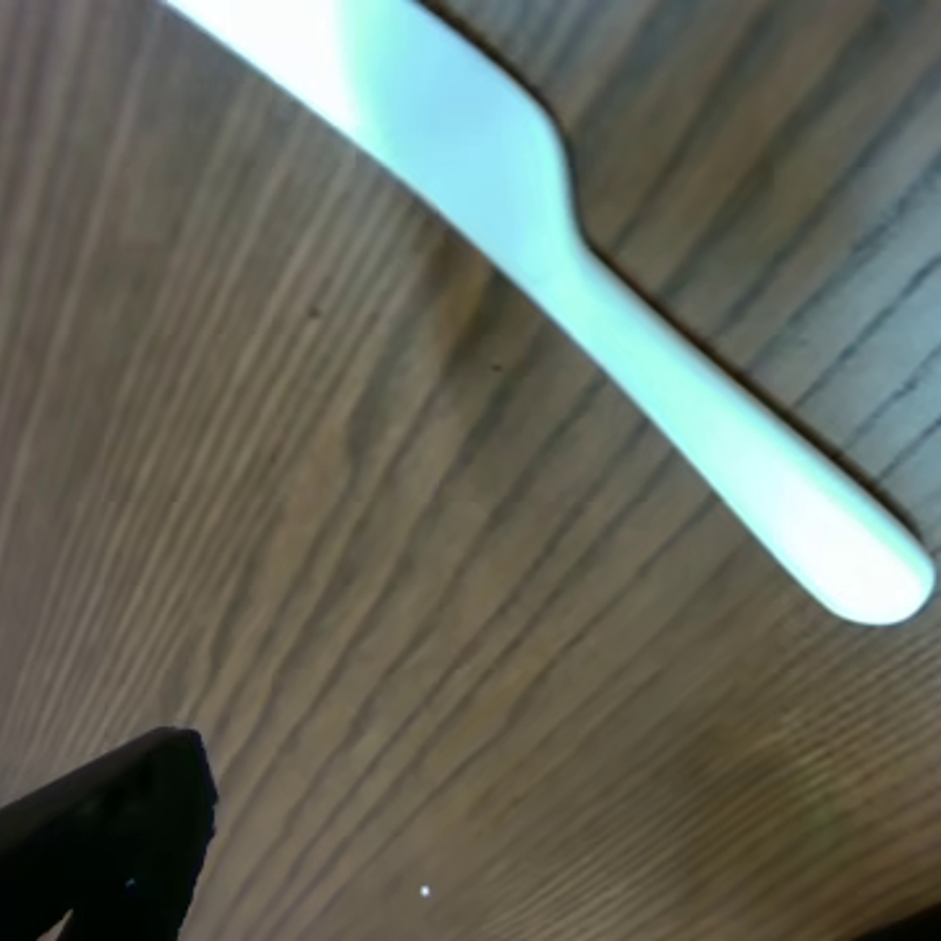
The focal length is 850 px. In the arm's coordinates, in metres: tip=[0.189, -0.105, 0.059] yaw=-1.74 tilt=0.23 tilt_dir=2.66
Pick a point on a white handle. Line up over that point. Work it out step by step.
White handle: pixel (819, 521)
Going straight down, the gripper lands at: (630, 427)
Gap right in the image ≈ 0.034 m
Gap up in the image ≈ -0.016 m
Image right, in the arm's axes = (cos(yaw), sin(yaw)) = (cos(-1.74), sin(-1.74)) = (-0.168, -0.986)
Image up, in the arm's axes = (-sin(yaw), cos(yaw)) = (0.986, -0.168)
Move = gap right × image right + gap up × image up = 0.034 × (-0.168, -0.986) + (-0.016) × (0.986, -0.168) = (-0.021, -0.031) m
New position = tip + move = (0.189, -0.105) + (-0.021, -0.031) = (0.168, -0.136) m
Distance to move = √((-0.021)² + (-0.031)²) = 0.037 m
Lined up to begin with (within 0.02 m)? 0.037 ≥ 0.02, so no
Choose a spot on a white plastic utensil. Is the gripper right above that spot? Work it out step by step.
White plastic utensil: pixel (372, 61)
Going straight down, the gripper lands at: (630, 427)
Gap right in the image ≈ -0.038 m
Gap up in the image ≈ 0.060 m
Image right, in the arm's axes = (cos(yaw), sin(yaw)) = (cos(-1.74), sin(-1.74)) = (-0.168, -0.986)
Image up, in the arm's axes = (-sin(yaw), cos(yaw)) = (0.986, -0.168)
Move = gap right × image right + gap up × image up = -0.038 × (-0.168, -0.986) + 0.060 × (0.986, -0.168) = (0.066, 0.027) m
New position = tip + move = (0.189, -0.105) + (0.066, 0.027) = (0.255, -0.078) m
Distance to move = √(0.066² + 0.027²) = 0.071 m
Lined up (within 0.02 m)? 0.071 ≥ 0.02, so no
